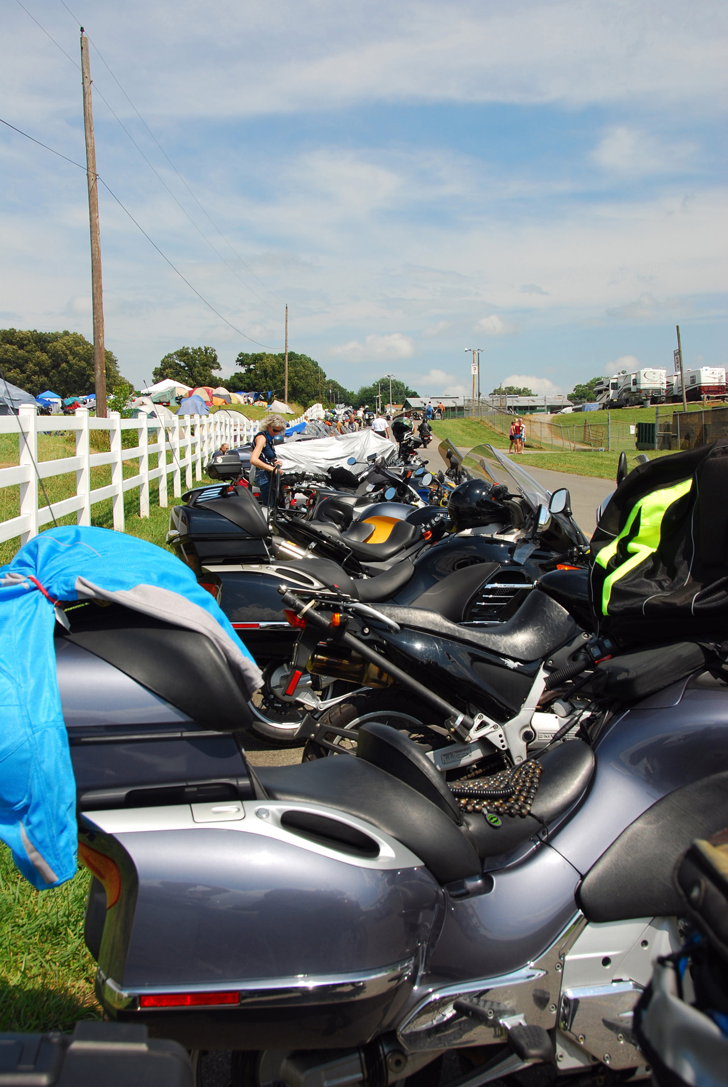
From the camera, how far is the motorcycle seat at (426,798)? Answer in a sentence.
The motorcycle seat at (426,798) sits about 2.1 m away.

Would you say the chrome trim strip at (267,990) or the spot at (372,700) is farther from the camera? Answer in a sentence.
The spot at (372,700) is more distant.

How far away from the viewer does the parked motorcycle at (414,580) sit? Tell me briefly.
Maybe 4.3 m.

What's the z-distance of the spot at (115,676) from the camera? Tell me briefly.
Maybe 2.0 m.

